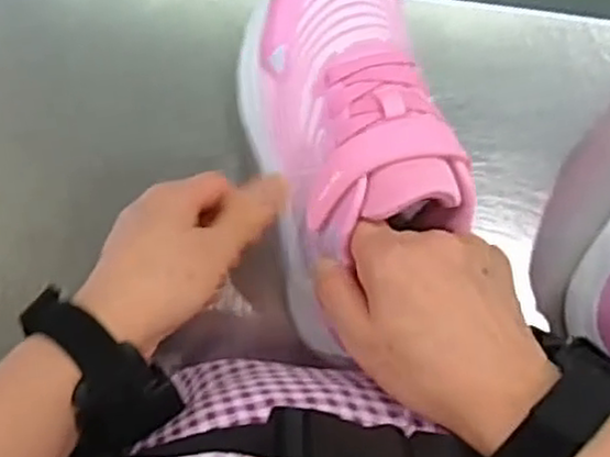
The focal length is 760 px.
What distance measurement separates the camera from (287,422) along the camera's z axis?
31.8cm

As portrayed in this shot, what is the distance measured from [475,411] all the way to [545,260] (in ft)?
0.678

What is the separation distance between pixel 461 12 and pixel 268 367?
0.778 feet

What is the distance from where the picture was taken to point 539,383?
33.0 cm

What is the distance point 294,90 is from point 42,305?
0.566ft

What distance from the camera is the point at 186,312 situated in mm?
344

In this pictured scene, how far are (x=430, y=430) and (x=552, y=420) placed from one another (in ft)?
0.156

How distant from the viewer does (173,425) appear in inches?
13.57

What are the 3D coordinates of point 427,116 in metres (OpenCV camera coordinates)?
(0.054, -0.052, 0.385)

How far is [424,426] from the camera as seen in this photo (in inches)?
13.54

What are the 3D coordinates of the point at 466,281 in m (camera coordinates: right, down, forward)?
(0.064, 0.023, 0.339)

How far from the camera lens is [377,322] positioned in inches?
13.33

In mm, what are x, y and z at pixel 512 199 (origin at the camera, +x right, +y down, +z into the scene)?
(117, -16, 485)

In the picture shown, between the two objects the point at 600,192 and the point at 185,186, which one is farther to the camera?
the point at 600,192

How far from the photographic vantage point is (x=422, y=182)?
369 mm

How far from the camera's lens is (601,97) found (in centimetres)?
49.6

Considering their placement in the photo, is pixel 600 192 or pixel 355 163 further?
pixel 600 192

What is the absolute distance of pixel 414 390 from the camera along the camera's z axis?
33.5 cm

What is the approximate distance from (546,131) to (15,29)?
13.00 inches
